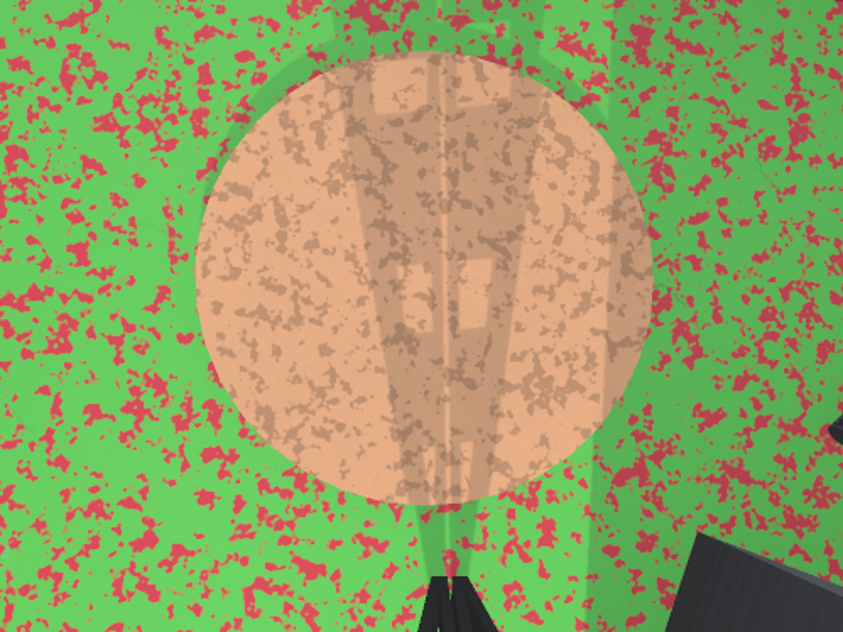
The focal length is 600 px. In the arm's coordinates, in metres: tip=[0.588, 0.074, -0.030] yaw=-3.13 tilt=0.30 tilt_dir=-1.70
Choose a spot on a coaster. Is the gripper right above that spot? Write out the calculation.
Coaster: at (424, 277)
Where the gripper would land: (447, 588)
Offset right in the image ≈ -0.004 m
Offset up in the image ≈ 0.059 m
Image right, in the arm's axes = (cos(yaw), sin(yaw)) = (cos(-3.13), sin(-3.13)) = (-1.000, -0.012)
Image up, in the arm's axes = (-sin(yaw), cos(yaw)) = (0.012, -1.000)
Move = offset right × image right + offset up × image up = -0.004 × (-1.000, -0.012) + 0.059 × (0.012, -1.000) = (0.005, -0.059) m
Target = tip + move = (0.588, 0.074) + (0.005, -0.059) = (0.593, 0.015) m
Distance to move = √(0.005² + (-0.059)²) = 0.059 m
Lined up (within 0.02 m)? 0.059 ≥ 0.02, so no
